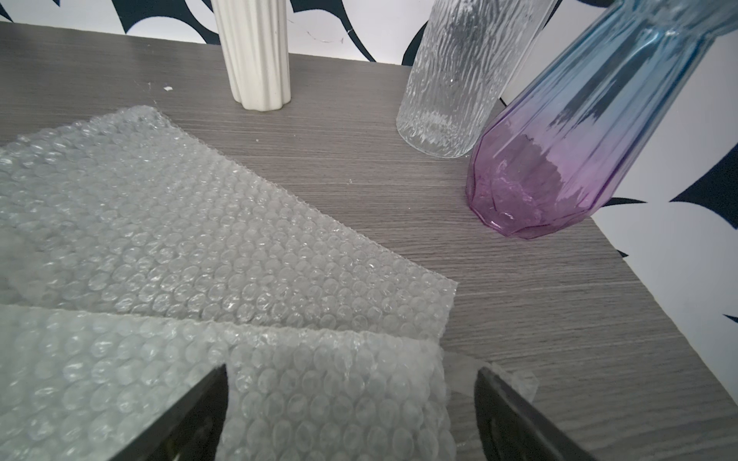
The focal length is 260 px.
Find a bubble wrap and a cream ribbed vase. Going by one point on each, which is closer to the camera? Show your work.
Bubble wrap: at (162, 232), depth: about 15.8 cm
Cream ribbed vase: at (252, 21), depth: about 20.2 cm
Comparison: 15.8 < 20.2
Closer to the camera: bubble wrap
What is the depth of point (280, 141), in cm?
23.3
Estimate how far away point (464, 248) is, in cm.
18.9
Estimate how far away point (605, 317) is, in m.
0.173
